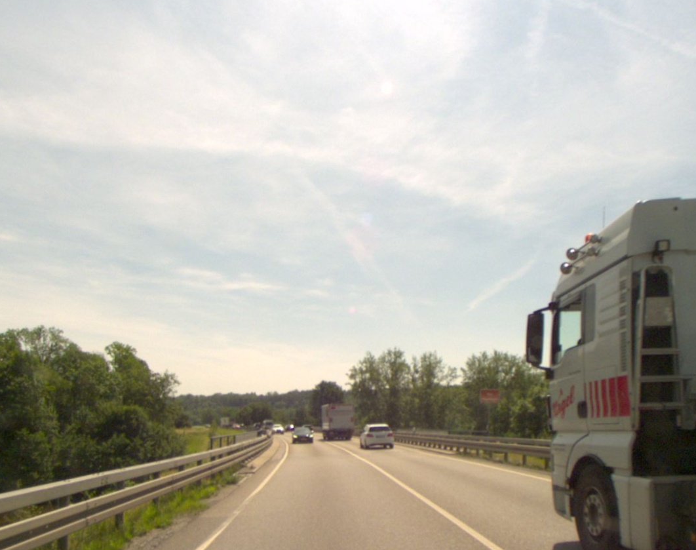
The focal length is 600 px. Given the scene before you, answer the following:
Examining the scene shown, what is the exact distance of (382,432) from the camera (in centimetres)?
3415

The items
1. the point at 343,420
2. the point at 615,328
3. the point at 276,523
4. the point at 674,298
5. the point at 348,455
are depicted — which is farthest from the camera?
the point at 343,420

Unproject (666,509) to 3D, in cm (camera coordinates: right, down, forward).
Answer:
(251, 181, 444)

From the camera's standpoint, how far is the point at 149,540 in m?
8.33

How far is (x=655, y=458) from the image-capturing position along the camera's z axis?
4833mm

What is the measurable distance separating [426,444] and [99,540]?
3038 cm

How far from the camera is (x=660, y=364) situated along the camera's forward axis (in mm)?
4819

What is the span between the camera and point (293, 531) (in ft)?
28.5

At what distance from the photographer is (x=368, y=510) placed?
10615 mm

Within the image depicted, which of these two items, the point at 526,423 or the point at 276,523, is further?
the point at 526,423

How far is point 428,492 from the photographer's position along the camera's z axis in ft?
42.8

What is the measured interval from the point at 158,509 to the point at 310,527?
3.34 m

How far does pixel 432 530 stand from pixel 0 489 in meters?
82.5

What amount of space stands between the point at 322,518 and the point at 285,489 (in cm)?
527

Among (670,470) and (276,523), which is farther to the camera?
(276,523)

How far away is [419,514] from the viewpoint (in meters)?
10.1

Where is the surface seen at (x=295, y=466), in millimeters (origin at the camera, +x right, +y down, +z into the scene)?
(-2170, 7606, 23001)

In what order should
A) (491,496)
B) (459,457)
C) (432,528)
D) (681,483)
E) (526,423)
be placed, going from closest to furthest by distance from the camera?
(681,483)
(432,528)
(491,496)
(459,457)
(526,423)

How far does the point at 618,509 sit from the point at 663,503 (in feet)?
2.78

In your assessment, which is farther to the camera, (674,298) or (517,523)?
(517,523)

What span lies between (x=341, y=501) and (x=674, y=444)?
28.7 feet

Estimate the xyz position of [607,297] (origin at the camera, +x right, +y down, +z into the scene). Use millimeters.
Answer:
(2621, 263, 6268)

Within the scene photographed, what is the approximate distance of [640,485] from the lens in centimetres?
488
